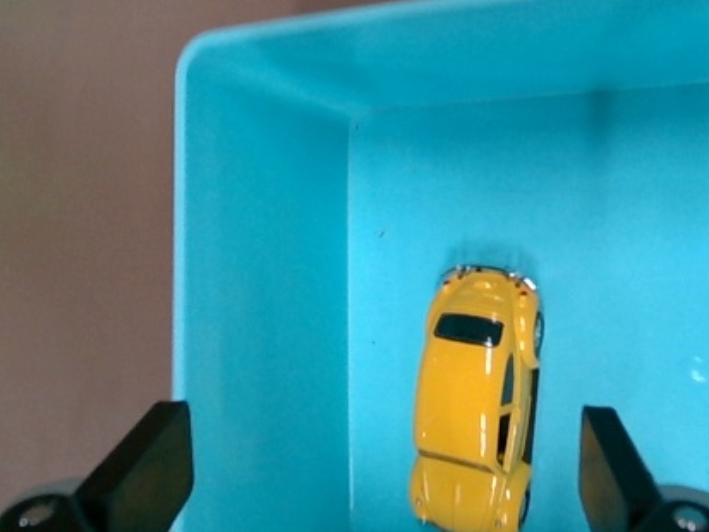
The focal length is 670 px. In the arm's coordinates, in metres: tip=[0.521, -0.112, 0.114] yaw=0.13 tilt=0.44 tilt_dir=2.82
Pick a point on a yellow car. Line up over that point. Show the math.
Yellow car: at (478, 369)
Where the gripper would land: (498, 355)
Error right in the image ≈ -0.009 m
Error up in the image ≈ -0.005 m
Image right, in the arm's axes = (cos(yaw), sin(yaw)) = (cos(0.13), sin(0.13)) = (0.992, 0.130)
Image up, in the arm's axes = (-sin(yaw), cos(yaw)) = (-0.130, 0.992)
Move = error right × image right + error up × image up = -0.009 × (0.992, 0.130) + (-0.005) × (-0.130, 0.992) = (-0.008, -0.006) m
Target = tip + move = (0.521, -0.112) + (-0.008, -0.006) = (0.513, -0.118) m
Distance to move = √((-0.008)² + (-0.006)²) = 0.010 m
Lined up already (within 0.02 m)? 0.010 < 0.02, so yes
